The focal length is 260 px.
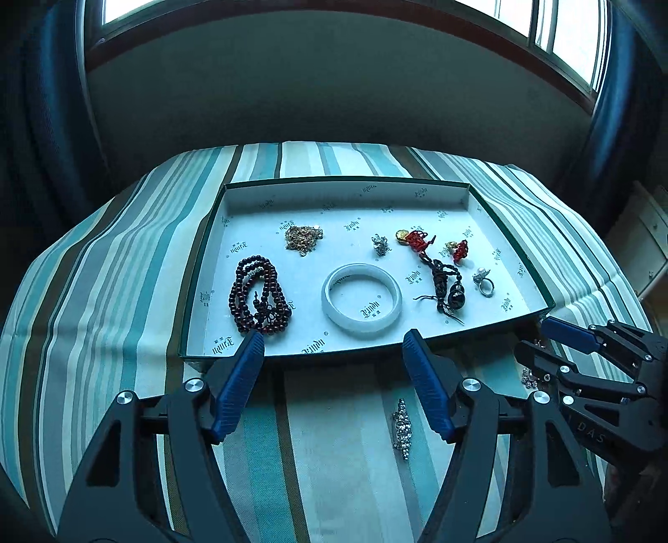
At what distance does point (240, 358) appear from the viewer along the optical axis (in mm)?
90

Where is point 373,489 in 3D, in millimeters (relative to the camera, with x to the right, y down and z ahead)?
(26, 145, 123)

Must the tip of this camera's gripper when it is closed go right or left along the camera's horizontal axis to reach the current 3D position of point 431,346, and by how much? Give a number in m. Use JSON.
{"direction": "right", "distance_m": 0.074}

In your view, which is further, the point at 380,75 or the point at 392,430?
the point at 380,75

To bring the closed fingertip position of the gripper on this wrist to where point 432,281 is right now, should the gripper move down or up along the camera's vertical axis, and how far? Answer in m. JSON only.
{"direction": "up", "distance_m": 0.024}

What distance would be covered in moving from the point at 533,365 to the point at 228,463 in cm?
21.6

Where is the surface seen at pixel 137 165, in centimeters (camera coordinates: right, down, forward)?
(-65.3, -34.9, 61.6)

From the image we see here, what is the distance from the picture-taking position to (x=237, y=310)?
0.643 feet

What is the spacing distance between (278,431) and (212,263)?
0.162 meters

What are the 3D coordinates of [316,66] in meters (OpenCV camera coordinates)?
(-0.047, -0.540, 0.520)

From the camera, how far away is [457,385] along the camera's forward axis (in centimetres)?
7.3

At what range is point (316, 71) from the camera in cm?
53.1

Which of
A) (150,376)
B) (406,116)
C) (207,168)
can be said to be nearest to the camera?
(150,376)

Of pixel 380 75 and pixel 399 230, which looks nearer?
pixel 399 230

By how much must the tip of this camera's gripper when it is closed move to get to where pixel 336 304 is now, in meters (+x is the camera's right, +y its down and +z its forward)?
(0.002, -0.006, 0.087)

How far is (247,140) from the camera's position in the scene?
66.0cm

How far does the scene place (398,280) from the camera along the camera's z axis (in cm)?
23.9

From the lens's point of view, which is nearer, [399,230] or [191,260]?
[191,260]

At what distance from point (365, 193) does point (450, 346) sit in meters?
0.207

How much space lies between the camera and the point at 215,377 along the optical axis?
78 millimetres

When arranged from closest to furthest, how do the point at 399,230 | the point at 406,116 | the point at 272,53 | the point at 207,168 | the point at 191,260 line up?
the point at 191,260 → the point at 399,230 → the point at 207,168 → the point at 272,53 → the point at 406,116

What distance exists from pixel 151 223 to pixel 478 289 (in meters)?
0.418

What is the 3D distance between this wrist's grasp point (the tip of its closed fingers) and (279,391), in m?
0.074

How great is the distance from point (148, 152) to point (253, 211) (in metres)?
0.658

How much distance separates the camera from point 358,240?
10.67 inches

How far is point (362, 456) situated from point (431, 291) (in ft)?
0.524

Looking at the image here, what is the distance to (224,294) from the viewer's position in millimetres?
215
